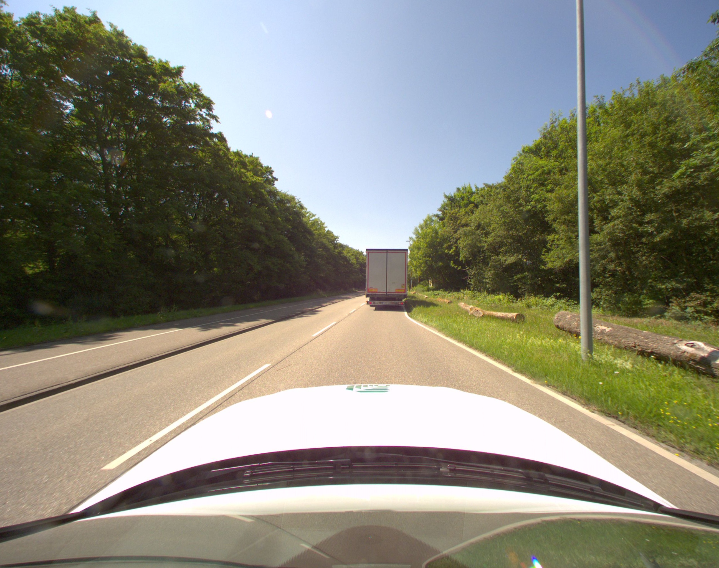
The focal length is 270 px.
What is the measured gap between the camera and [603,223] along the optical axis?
11007 millimetres

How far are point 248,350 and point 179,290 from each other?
1550 centimetres

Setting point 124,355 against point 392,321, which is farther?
point 392,321

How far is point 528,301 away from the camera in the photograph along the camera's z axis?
14.5 m

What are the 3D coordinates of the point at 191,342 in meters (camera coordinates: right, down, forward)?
(-5.24, 1.78, 8.15)

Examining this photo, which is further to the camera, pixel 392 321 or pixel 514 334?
pixel 392 321

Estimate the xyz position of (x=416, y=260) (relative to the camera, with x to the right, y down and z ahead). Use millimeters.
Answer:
(7040, -2893, 36342)

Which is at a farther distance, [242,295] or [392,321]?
[242,295]

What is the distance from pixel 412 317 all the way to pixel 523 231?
10317 mm

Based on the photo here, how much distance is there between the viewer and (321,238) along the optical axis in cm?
4674

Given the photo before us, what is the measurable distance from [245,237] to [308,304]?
883 cm

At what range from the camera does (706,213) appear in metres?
8.51

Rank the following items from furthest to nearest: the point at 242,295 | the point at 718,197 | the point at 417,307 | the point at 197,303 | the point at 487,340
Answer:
the point at 242,295, the point at 197,303, the point at 417,307, the point at 718,197, the point at 487,340

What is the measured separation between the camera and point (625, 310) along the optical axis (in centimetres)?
1158

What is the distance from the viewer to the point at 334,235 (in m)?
55.2

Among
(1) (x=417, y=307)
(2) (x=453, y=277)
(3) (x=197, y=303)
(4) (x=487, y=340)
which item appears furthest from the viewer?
(2) (x=453, y=277)

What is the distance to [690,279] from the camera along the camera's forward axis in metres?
8.88

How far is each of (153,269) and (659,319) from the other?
85.5 ft

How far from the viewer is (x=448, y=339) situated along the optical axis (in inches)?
289

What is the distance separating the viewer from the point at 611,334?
5565mm

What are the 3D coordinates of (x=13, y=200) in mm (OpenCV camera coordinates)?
(-14658, -3383, 11239)

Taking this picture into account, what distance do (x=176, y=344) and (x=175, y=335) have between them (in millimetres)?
1650

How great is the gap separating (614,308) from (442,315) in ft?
22.1
